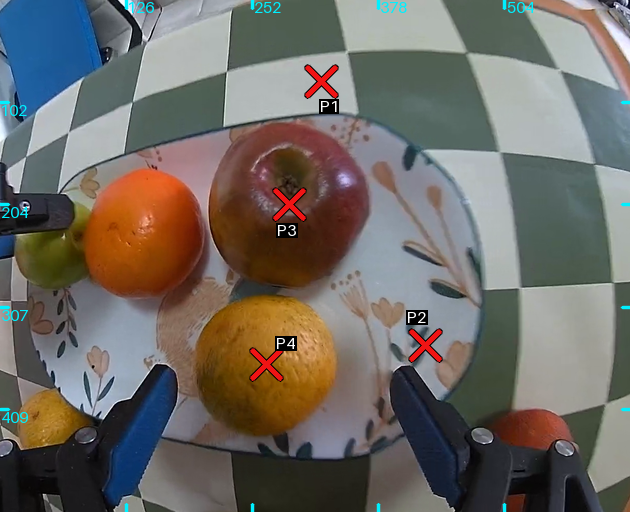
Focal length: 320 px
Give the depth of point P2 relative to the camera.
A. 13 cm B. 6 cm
A
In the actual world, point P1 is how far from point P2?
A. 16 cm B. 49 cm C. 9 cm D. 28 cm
A
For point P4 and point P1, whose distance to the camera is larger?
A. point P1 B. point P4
A
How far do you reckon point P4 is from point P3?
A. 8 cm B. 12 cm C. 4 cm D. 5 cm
D
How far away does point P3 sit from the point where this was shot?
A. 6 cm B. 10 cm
B
